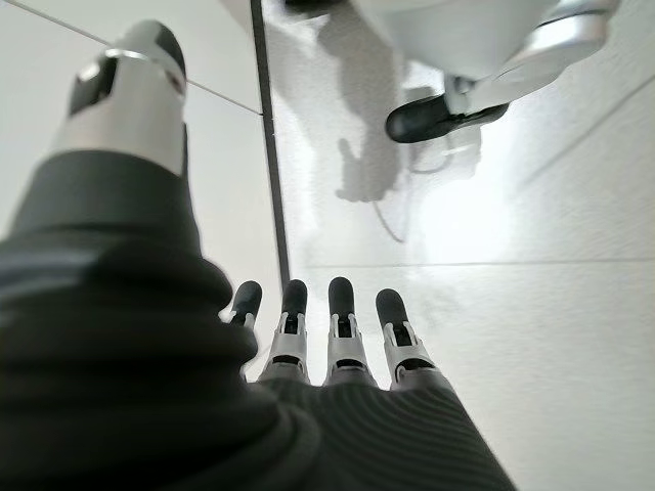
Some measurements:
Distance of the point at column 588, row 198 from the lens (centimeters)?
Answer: Maybe 52.6 cm.
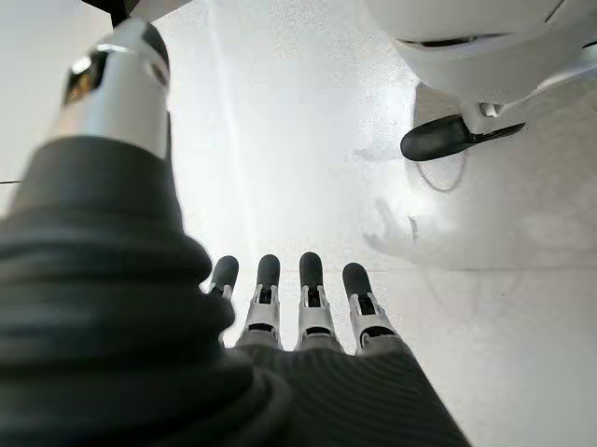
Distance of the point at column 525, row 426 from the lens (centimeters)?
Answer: Maybe 56.7 cm.
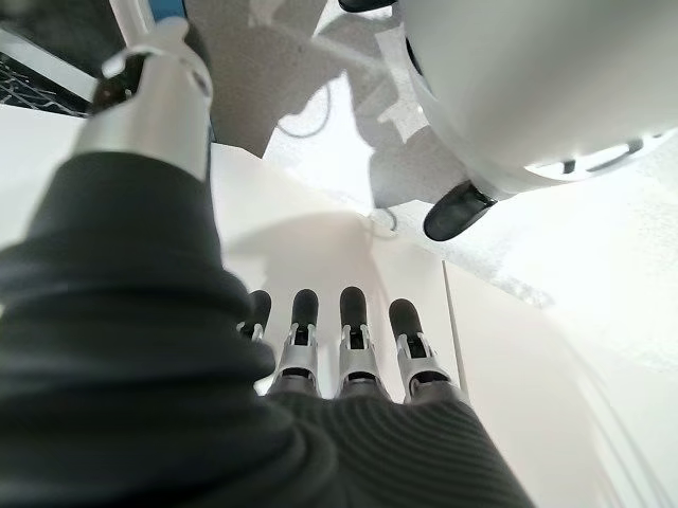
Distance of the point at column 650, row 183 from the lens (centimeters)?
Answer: Maybe 52.2 cm.
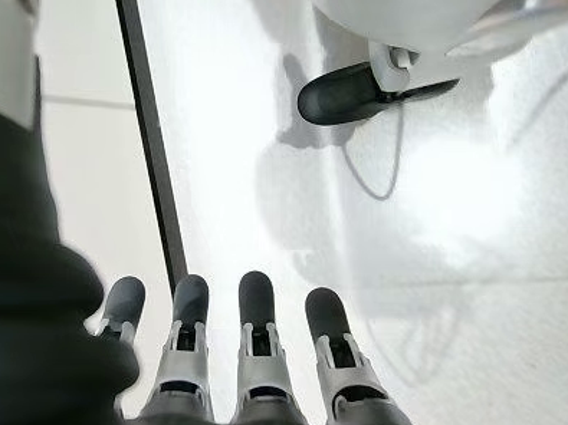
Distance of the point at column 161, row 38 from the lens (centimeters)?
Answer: Maybe 61.7 cm.
